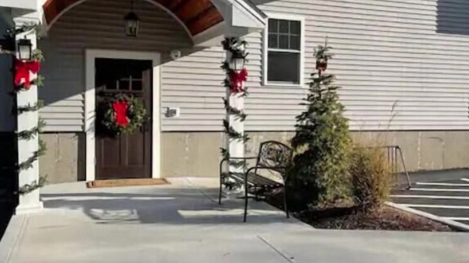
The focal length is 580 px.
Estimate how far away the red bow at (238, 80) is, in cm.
846.1
